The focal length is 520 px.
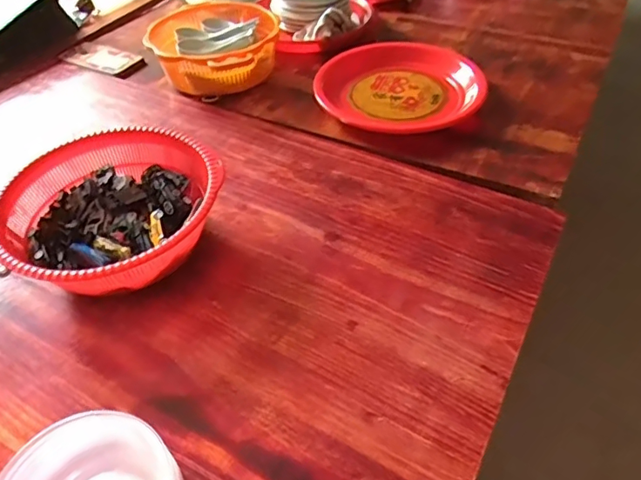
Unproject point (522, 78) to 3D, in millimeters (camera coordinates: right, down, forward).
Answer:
(333, -267, 859)

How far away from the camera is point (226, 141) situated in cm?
75.5

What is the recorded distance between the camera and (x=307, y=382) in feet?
1.60

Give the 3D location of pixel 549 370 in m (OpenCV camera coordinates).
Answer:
(0.327, 0.186, 0.741)

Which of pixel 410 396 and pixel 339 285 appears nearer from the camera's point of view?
pixel 410 396

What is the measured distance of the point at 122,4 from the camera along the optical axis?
3.653 feet

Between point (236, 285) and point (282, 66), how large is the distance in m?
0.53

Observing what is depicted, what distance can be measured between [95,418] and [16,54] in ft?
3.04

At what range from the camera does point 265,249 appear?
60.7 cm

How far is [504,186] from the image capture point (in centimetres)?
65.8

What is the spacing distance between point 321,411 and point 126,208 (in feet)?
1.05

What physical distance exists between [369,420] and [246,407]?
0.11 m

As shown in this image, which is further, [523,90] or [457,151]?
[523,90]

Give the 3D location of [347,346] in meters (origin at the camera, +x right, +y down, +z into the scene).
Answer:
(0.027, 0.105, 0.512)

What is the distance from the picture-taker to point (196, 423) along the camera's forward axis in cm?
46.4

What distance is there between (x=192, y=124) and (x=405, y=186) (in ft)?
1.11

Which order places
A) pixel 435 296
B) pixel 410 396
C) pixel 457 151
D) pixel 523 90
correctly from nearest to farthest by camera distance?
1. pixel 410 396
2. pixel 435 296
3. pixel 457 151
4. pixel 523 90

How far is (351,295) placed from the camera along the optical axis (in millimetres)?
555

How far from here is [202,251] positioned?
612 millimetres

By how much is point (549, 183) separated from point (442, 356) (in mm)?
294

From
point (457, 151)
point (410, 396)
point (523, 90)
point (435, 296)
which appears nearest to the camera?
point (410, 396)

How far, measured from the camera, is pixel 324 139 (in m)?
0.74

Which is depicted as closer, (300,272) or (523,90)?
(300,272)
